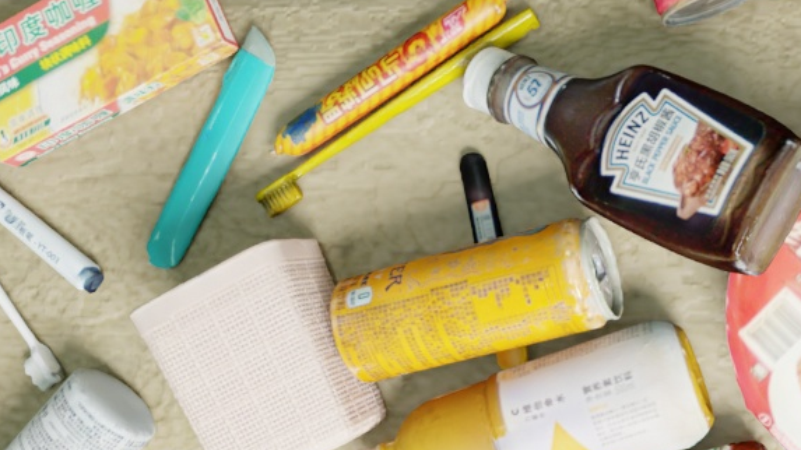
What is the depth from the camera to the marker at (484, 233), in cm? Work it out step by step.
Edge pixels: (472, 150), (514, 366)
Actual size across the view ≈ 12.1 cm
Size in pixels = sqrt((514 - 472)^2 + (366 - 150)^2) = 220 px
Focal length ≈ 1280 px
Depth = focal length * actual size / size in pixels = 1280 * 12.1 / 220 = 70.4 cm
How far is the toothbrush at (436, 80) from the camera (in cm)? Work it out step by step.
Edge pixels: (263, 207), (537, 14)
Actual size across the view ≈ 18.8 cm
Size in pixels = sqrt((537 - 263)^2 + (207 - 14)^2) = 335 px
Depth = focal length * actual size / size in pixels = 1280 * 18.8 / 335 = 71.8 cm
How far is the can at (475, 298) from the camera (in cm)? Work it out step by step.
Edge pixels: (331, 335), (618, 263)
Actual size across the view ≈ 15.4 cm
Size in pixels = sqrt((618 - 331)^2 + (335 - 263)^2) = 296 px
Depth = focal length * actual size / size in pixels = 1280 * 15.4 / 296 = 66.6 cm
